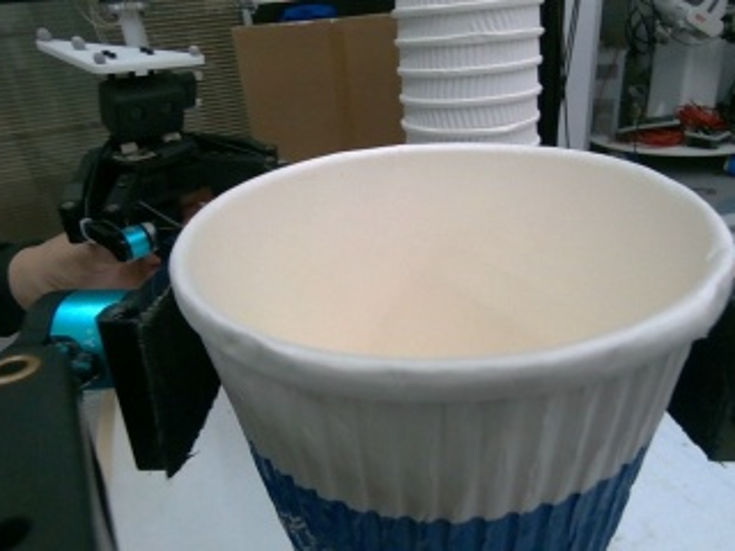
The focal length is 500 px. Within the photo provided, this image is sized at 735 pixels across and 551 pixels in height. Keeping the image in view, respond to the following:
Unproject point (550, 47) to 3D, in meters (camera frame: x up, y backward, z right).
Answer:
(0.603, -1.293, 0.482)

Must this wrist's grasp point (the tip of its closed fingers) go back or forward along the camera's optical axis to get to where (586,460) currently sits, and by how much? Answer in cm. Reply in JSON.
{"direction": "back", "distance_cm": 5.6}

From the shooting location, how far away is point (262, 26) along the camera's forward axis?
67.94 inches

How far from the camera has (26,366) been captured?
0.07 m

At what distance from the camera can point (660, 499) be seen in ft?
0.81

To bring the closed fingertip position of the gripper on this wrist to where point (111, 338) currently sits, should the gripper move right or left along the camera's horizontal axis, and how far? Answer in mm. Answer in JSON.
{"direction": "left", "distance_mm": 50}

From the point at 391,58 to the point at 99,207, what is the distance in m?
1.77

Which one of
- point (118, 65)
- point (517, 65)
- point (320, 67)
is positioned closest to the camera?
point (517, 65)

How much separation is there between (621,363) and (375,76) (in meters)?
1.95

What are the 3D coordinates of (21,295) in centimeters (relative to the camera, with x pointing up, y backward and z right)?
(-1.3, -33.4, -22.7)

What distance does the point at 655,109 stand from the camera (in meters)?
2.76

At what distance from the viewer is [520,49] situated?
0.24 meters

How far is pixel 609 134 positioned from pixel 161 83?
9.729 feet

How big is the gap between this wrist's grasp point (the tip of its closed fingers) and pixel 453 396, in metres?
0.07

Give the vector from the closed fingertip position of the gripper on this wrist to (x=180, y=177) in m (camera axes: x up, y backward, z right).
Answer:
(0.064, -0.187, -0.123)

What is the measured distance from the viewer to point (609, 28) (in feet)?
9.30

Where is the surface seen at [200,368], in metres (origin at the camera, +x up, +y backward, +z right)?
(-0.016, -0.088, -0.029)

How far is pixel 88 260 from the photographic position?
310mm

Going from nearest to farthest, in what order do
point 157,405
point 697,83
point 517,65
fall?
point 157,405 → point 517,65 → point 697,83

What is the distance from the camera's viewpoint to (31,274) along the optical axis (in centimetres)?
32.7

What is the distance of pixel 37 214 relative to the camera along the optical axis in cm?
212.0

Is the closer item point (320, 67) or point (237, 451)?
point (237, 451)

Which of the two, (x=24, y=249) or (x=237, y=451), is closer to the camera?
(x=237, y=451)

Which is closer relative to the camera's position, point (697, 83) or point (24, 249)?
point (24, 249)

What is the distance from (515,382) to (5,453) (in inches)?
2.04

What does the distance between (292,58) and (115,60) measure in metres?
1.65

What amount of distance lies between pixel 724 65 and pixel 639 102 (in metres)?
0.64
